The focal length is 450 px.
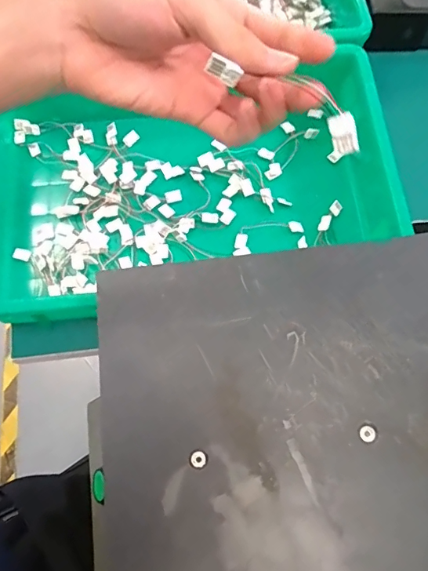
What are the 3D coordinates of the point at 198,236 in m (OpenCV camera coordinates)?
(-0.017, -0.054, 0.512)

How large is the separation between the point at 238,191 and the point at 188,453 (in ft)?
1.023

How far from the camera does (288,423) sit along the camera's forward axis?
34.2 centimetres

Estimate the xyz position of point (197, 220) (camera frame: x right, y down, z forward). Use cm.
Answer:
(-1.9, -7.2, 51.8)

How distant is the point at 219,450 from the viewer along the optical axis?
33.7cm

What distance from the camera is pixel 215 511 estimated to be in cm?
31.8

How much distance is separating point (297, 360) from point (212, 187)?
0.258 meters

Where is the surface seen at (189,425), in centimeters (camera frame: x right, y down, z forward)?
(-1.9, 11.0, 34.6)

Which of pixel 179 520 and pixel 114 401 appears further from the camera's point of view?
pixel 114 401

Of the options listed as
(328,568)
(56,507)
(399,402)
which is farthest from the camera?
(56,507)

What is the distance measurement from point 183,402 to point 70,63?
24.1cm

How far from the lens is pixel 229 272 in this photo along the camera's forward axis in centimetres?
39.1

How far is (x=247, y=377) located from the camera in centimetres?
35.5

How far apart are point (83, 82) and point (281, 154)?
0.342 m

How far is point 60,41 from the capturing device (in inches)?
9.81

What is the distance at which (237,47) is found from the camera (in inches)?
9.30

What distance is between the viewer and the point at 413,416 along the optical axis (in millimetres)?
341

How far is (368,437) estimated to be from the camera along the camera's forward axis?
1.105ft

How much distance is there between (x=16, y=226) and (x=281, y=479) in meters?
0.406

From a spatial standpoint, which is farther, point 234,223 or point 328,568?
point 234,223

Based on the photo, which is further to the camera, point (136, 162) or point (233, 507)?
point (136, 162)

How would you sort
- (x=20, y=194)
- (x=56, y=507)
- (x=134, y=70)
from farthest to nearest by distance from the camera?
(x=20, y=194)
(x=56, y=507)
(x=134, y=70)

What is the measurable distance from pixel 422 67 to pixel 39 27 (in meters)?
0.548
